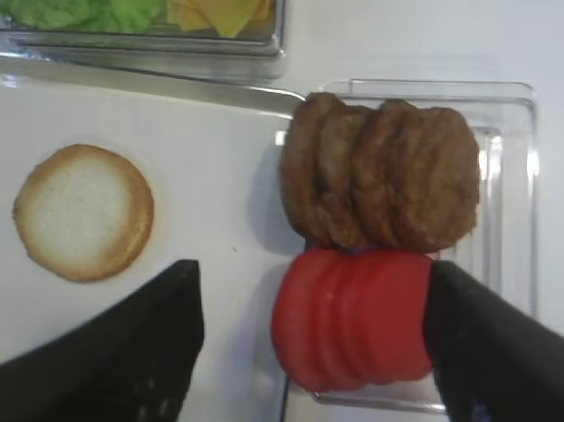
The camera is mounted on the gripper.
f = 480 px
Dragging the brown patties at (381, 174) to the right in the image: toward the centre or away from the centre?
away from the centre
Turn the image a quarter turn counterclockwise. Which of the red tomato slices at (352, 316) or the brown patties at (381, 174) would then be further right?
the red tomato slices
